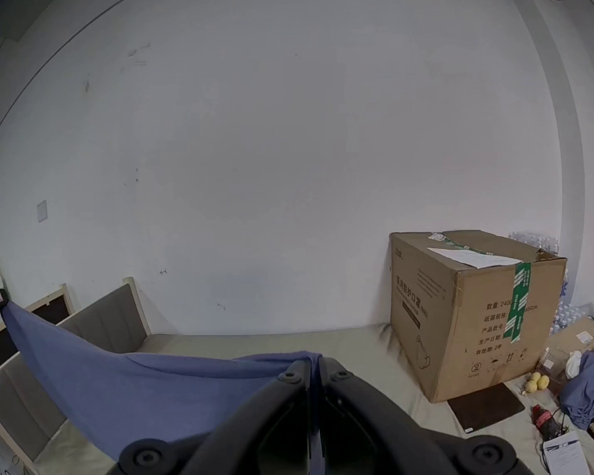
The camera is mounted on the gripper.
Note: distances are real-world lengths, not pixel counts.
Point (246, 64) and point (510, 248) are 57 inches apart.
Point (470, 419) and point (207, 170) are 59 inches apart.
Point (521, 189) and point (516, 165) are 6 inches apart.
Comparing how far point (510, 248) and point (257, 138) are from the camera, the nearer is point (510, 248).
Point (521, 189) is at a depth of 39 inches.
